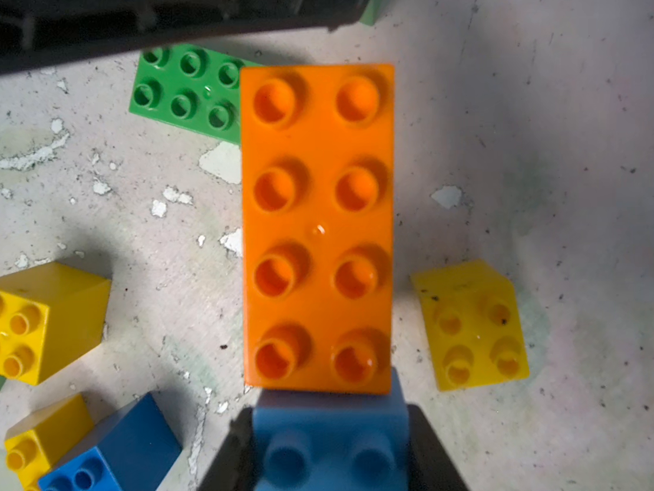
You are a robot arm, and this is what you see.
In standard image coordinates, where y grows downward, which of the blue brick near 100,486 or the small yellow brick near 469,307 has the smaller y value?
the small yellow brick
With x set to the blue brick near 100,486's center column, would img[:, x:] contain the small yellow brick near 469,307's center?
yes
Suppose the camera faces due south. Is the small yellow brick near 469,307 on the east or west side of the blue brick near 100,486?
west
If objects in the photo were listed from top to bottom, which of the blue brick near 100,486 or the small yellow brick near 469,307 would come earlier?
the small yellow brick
